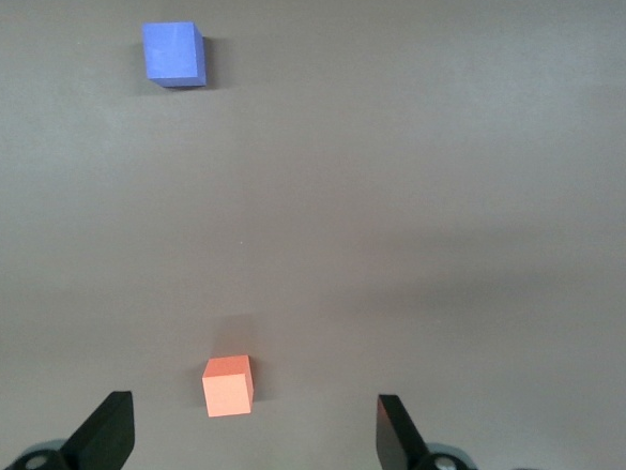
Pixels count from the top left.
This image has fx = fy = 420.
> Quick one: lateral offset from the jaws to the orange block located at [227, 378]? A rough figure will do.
About 7 centimetres to the left.
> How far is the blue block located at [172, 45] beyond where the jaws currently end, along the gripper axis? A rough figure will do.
34 centimetres more.
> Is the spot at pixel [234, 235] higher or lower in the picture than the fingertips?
In the picture, the spot at pixel [234, 235] appears higher than the fingertips.
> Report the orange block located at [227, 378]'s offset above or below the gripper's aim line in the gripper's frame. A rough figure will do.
Move 17 centimetres down.
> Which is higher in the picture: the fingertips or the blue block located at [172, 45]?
The blue block located at [172, 45] is higher in the picture.
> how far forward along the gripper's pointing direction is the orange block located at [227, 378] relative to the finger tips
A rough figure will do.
Approx. 40 centimetres.
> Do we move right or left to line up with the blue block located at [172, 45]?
From what I can see, left.
